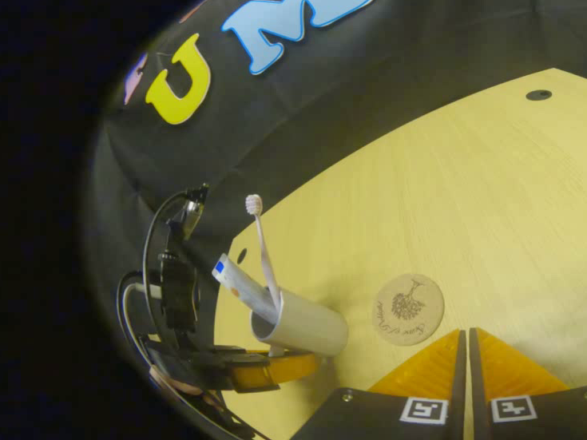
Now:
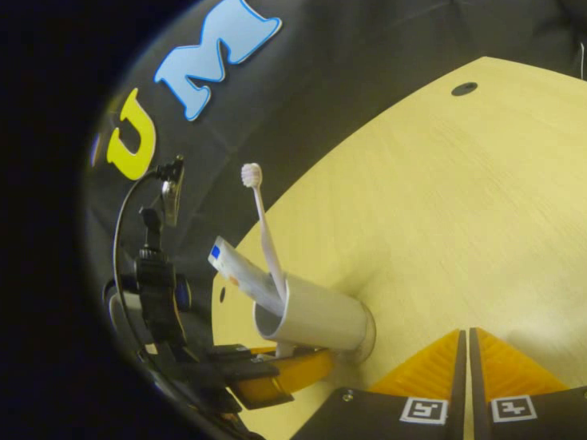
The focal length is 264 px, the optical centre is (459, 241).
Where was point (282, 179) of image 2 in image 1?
[339, 149]
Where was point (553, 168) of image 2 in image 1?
out of view
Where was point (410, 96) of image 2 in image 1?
[482, 92]
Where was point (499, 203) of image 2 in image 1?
[568, 198]
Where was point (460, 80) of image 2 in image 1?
[532, 85]
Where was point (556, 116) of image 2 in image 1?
out of view
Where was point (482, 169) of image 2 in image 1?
[554, 167]
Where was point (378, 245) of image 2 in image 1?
[440, 220]
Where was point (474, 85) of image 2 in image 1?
[546, 92]
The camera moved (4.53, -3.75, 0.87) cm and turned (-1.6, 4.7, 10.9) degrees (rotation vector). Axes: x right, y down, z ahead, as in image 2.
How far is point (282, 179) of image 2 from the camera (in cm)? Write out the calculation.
In image 1: (339, 149)
Lens distortion: too large to triangulate
Estimated depth ≈ 54.5 cm
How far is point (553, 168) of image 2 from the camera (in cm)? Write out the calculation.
In image 1: out of view, so can't triangulate
Estimated depth ≈ 26.9 cm
